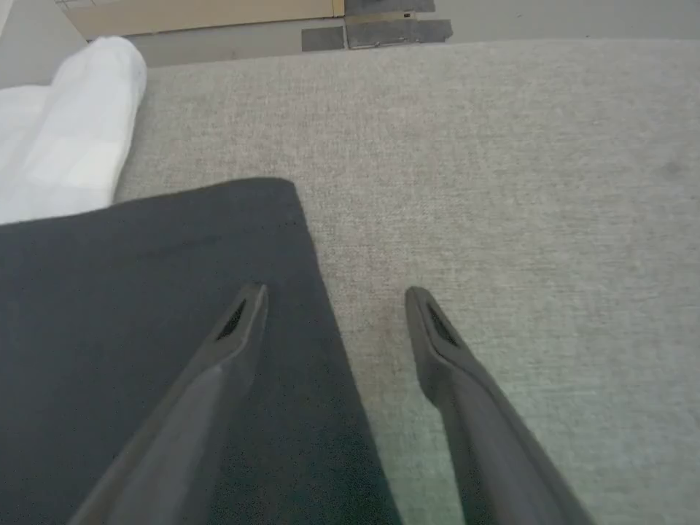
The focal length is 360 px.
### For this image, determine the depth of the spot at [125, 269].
Its depth is about 12 centimeters.

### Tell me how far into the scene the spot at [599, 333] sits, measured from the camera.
It's about 13 centimeters away.

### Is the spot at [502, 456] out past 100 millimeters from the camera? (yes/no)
no

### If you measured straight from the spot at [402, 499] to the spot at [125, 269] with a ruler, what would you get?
~12 centimeters

